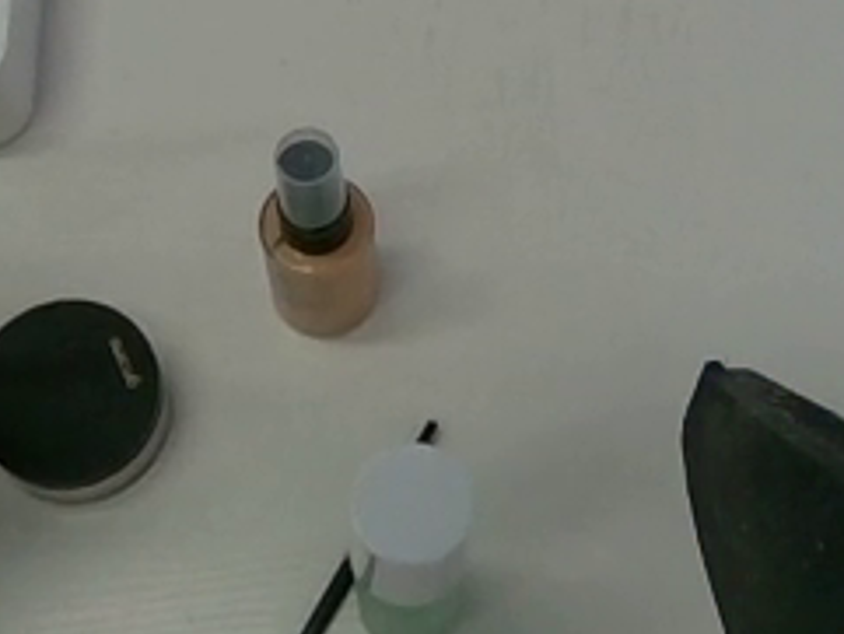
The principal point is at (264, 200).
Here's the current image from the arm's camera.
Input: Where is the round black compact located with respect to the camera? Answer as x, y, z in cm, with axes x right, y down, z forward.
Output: [-6.3, 6.2, 44.3]
